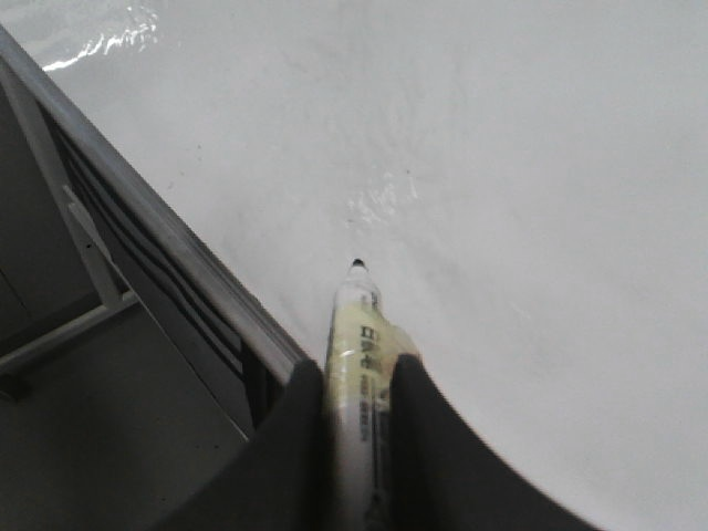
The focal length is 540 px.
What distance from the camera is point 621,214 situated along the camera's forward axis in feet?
0.676

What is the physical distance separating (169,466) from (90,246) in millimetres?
467

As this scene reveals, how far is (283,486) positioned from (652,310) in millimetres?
173

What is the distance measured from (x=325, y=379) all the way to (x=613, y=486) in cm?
15.0

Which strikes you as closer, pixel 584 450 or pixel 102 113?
pixel 584 450

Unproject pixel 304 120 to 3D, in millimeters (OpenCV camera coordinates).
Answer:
(-28, -71, 287)

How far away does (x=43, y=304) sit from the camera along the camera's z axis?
1142mm

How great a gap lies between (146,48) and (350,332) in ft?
1.043

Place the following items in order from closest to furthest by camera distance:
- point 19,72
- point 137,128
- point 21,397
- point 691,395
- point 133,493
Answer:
point 691,395
point 137,128
point 19,72
point 133,493
point 21,397

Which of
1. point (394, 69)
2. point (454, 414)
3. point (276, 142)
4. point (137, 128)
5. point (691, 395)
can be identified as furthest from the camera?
point (137, 128)

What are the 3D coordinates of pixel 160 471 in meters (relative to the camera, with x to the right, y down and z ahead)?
(-0.390, 0.430, 1.079)

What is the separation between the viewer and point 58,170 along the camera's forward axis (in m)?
0.909

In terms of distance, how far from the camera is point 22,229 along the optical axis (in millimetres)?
987

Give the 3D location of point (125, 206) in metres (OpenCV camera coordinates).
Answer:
(-0.155, -0.032, 0.363)

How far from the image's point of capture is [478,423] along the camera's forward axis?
8.93 inches

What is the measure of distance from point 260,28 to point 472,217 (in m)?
0.170

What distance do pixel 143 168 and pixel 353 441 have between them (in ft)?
0.973

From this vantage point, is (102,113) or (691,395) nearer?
(691,395)

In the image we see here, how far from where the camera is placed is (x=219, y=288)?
11.79 inches

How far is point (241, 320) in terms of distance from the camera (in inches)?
11.33

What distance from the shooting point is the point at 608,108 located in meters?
0.212

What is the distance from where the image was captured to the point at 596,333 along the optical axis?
207 mm

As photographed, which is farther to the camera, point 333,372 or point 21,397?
point 21,397
